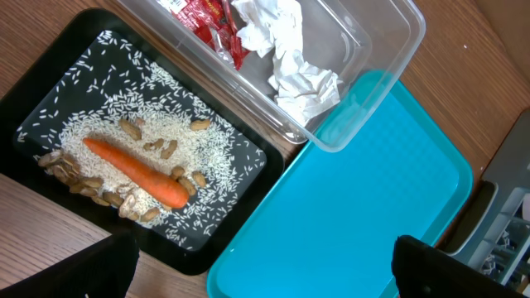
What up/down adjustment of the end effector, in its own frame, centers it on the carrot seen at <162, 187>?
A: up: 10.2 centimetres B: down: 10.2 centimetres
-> B
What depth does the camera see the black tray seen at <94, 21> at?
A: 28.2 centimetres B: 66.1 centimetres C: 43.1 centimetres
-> A
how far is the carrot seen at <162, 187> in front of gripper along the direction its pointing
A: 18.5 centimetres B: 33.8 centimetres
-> A
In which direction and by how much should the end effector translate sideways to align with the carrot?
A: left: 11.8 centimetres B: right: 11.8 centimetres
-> A
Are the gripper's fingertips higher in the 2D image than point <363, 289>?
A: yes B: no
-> A
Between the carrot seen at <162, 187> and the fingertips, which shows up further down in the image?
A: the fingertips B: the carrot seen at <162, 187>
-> A
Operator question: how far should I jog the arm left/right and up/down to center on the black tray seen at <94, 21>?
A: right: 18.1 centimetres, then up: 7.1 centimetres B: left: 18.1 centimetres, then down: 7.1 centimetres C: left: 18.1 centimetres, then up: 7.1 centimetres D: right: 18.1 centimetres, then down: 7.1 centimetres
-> C
